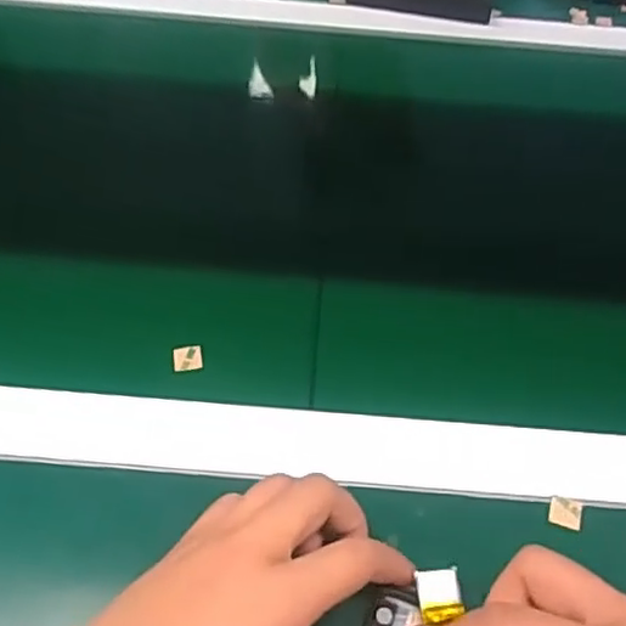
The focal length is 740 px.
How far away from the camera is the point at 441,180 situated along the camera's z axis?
119.2 centimetres

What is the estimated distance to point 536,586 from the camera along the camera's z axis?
291 mm

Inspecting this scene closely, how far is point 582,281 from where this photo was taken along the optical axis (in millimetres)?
1263

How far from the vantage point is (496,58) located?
1.244 meters

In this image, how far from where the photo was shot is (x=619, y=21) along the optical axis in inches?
28.45

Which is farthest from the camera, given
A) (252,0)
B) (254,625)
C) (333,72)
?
(333,72)

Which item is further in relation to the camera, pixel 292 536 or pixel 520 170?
pixel 520 170

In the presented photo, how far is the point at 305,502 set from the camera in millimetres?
320

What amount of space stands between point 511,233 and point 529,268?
0.069 meters

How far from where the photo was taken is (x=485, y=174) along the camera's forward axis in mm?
1206

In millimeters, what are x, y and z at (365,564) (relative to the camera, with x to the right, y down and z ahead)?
(22, 103, 308)

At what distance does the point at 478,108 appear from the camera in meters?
1.160

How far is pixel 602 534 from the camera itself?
0.366 metres

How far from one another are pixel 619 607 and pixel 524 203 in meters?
1.034

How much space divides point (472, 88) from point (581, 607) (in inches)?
44.25

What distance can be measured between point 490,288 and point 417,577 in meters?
0.961

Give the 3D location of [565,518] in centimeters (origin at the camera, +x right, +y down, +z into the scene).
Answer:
(12.6, 10.2, 37.0)

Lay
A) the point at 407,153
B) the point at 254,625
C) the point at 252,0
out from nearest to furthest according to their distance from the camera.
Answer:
the point at 254,625 < the point at 252,0 < the point at 407,153

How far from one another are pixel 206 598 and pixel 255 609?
0.019 m

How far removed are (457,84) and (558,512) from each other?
40.89 inches

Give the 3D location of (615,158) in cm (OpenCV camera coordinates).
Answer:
(51.5, -26.2, 122.9)

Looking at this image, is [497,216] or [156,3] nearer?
[156,3]
